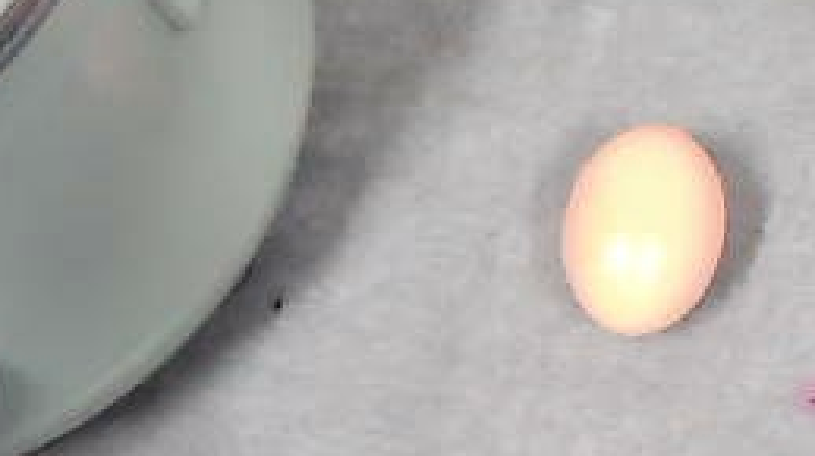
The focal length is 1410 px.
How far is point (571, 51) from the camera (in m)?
0.431
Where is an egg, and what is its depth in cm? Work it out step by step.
Pixel: (646, 212)
Opposite edges: (643, 127), (643, 334)
Size in the image = 334 - 127 = 207 px
Real size ~ 5.5 cm
Depth = focal length * real size / size in the image = 1410 * 5.5 / 207 = 37.5 cm
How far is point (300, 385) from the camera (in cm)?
40.7
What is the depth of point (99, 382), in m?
0.372
